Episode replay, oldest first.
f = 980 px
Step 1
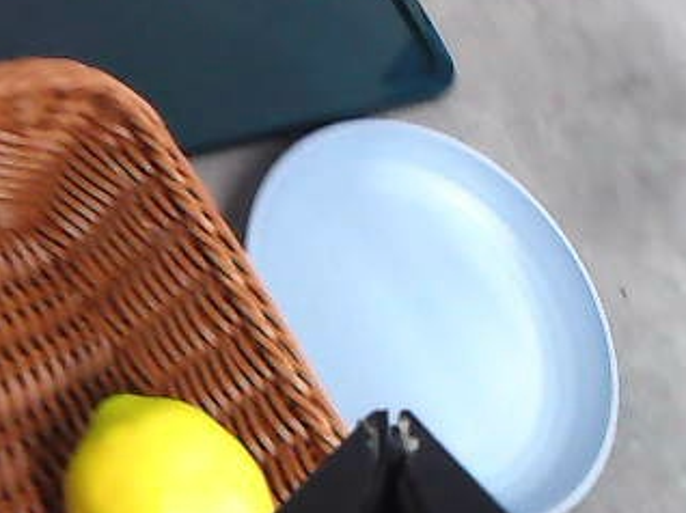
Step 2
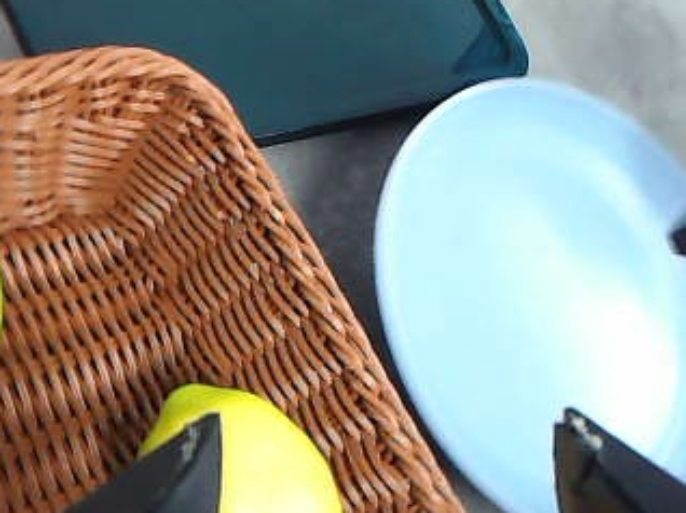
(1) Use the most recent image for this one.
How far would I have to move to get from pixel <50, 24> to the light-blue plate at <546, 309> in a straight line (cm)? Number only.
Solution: 25.6
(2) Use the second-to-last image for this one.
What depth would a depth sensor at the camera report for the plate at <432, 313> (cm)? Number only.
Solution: 46.7
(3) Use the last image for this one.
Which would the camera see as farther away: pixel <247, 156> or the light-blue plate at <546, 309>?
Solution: light-blue plate at <546, 309>
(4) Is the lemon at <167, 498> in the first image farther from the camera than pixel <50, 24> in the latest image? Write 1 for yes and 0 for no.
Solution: 0
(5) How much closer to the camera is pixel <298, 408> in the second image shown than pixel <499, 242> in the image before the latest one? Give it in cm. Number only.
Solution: 17.5
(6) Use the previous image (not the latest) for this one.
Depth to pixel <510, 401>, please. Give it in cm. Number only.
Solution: 46.8
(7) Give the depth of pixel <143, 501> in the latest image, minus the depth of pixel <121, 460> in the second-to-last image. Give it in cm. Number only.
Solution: -18.9
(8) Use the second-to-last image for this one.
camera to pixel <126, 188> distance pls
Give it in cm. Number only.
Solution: 35.4
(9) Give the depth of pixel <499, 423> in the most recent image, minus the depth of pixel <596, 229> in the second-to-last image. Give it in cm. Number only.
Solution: -14.6
